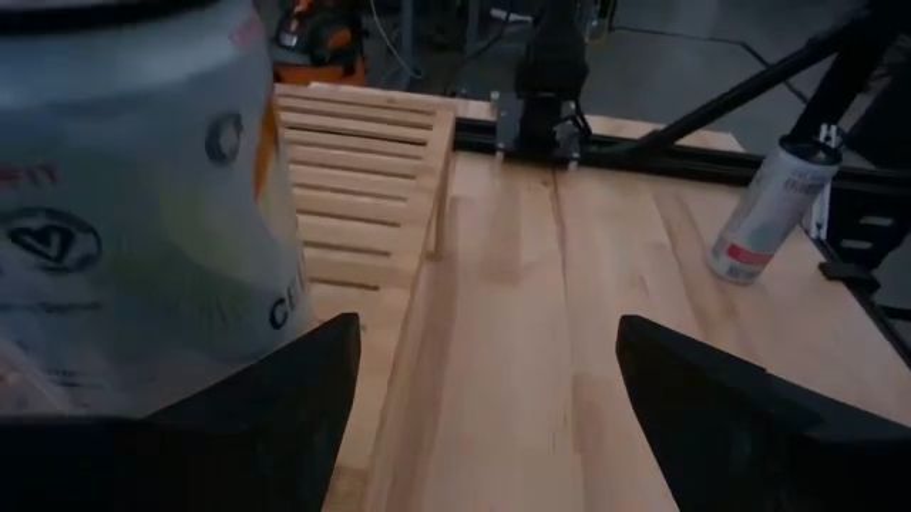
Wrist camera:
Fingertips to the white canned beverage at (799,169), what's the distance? Approximately 0.444 m
